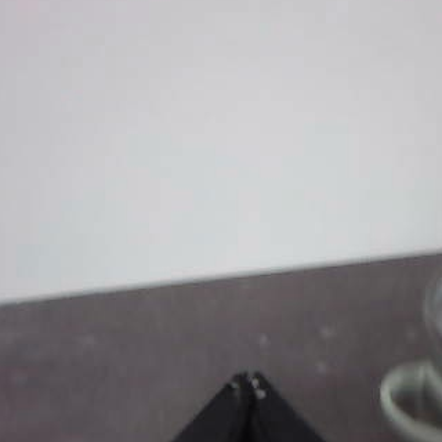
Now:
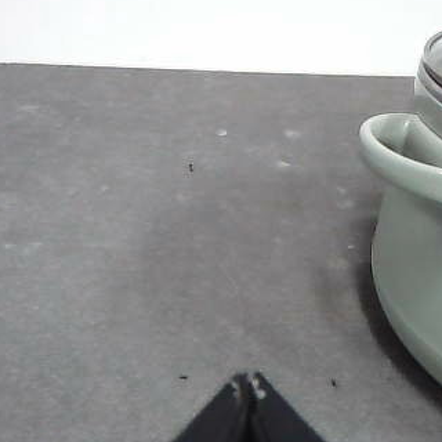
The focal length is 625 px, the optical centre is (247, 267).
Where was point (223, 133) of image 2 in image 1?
[263, 341]
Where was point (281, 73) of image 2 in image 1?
[310, 268]
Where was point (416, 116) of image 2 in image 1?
[429, 365]
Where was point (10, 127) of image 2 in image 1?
[73, 364]
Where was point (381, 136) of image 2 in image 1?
[400, 390]
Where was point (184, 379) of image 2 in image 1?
out of view
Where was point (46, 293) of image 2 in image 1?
out of view
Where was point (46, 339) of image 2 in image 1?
out of view
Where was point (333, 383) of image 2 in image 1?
out of view
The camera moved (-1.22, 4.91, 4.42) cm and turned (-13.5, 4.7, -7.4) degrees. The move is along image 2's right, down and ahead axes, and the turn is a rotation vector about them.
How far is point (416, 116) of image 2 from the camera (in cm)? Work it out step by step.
In image 1: (429, 365)
Lens distortion: small
Without the rotation = (429, 365) rotated by (13.5, -4.7, 7.4) degrees = (368, 235)
Shift in y = 235 − 116 = 119 px
Pixels from centre = 235 − 267 = -32 px
Depth = (focal length × move down − pixels from centre × move ahead) / shift = (625 × 4.91 − (-32) × 4.42) / 119 = (3068.75 − (-141.44)) / 119 = 3210.19 / 119 = 27.0 cm
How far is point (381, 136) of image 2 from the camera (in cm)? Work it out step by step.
In image 1: (400, 390)
Lens distortion: small
Without the rotation = (400, 390) rotated by (13.5, -4.7, 7.4) degrees = (337, 255)
Shift in y = 255 − 136 = 119 px
Pixels from centre = 255 − 267 = -12 px
Depth = (focal length × move down − pixels from centre × move ahead) / shift = (625 × 4.91 − (-12) × 4.42) / 119 = (3068.75 − (-53.04)) / 119 = 3121.79 / 119 = 26.2 cm
